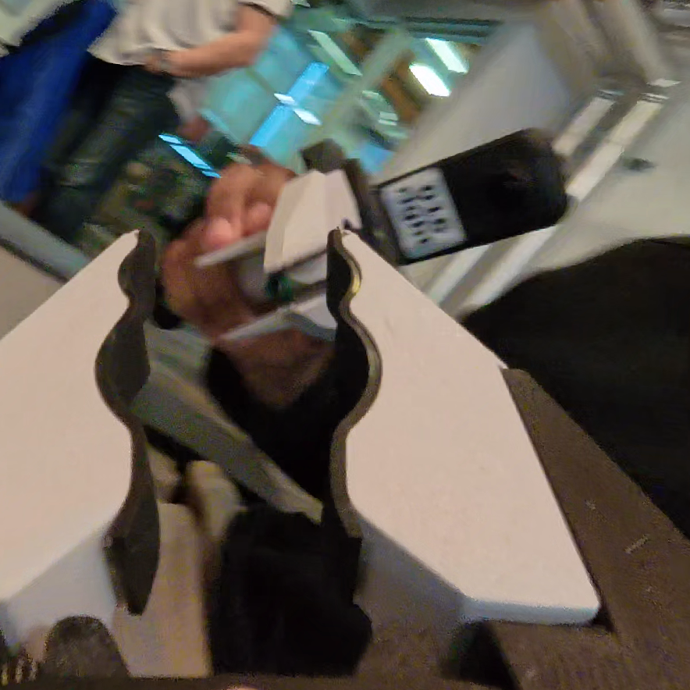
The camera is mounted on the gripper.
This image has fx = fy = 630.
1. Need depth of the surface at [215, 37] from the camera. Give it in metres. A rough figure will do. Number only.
1.73
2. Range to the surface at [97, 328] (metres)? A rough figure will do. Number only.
0.10
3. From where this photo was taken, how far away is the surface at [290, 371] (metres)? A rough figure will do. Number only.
0.34
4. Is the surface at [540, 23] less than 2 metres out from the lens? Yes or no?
No.
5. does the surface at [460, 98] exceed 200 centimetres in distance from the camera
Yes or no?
Yes.
